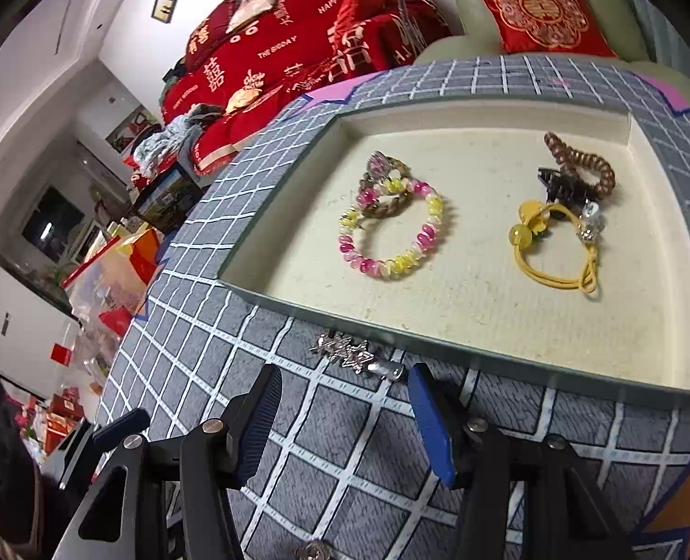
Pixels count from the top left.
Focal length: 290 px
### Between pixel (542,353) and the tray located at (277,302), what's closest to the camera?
Pixel (542,353).

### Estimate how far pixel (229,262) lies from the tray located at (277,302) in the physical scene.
7.4 cm.

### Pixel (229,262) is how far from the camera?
20.1 cm.

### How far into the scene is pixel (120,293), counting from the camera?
56.4 cm.

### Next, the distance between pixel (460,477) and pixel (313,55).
175.6 cm.

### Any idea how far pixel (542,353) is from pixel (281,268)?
18.3 cm.

